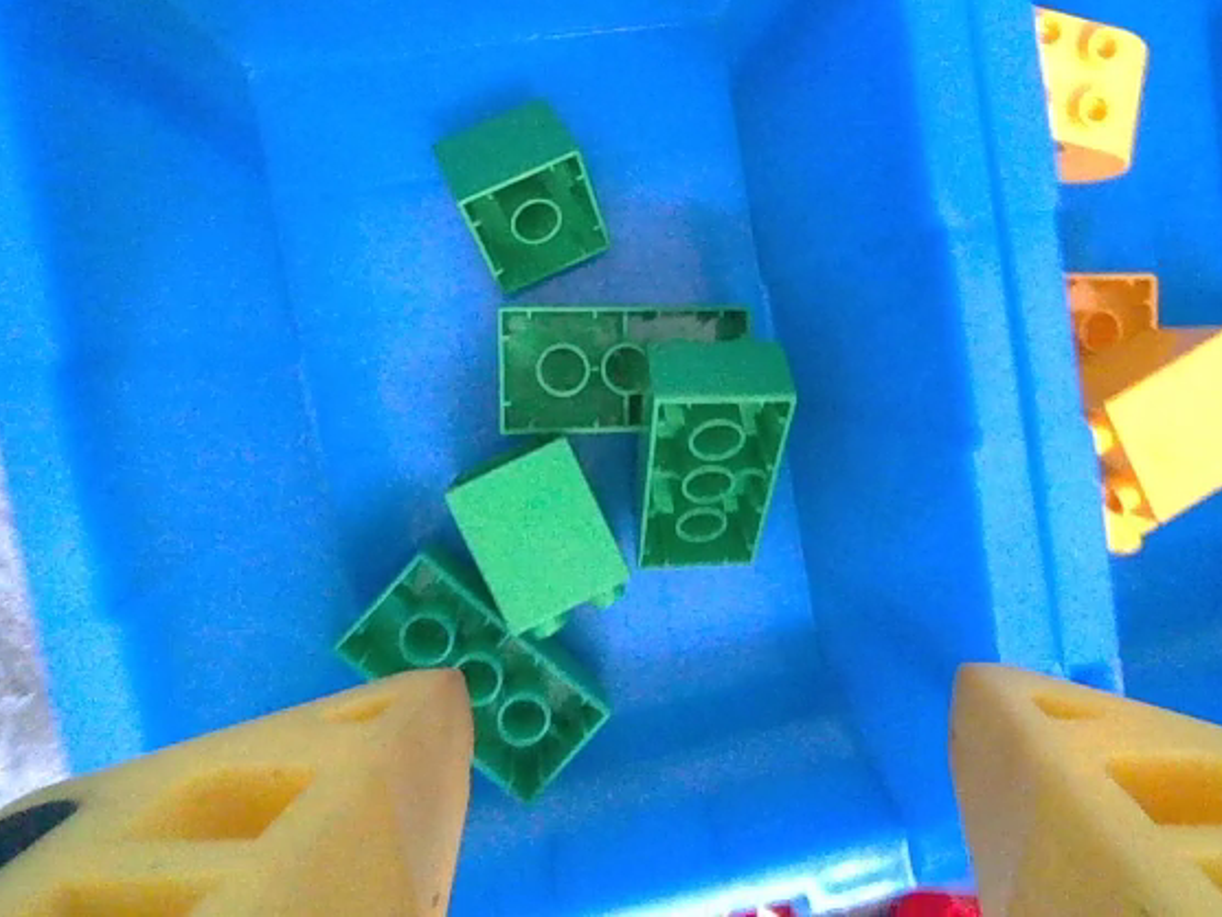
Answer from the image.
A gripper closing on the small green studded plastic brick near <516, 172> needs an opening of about 3.2 cm.
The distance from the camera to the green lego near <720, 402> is 19.1 cm.
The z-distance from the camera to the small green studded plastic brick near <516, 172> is 20.9 cm.
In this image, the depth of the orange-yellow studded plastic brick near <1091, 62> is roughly 21.5 cm.
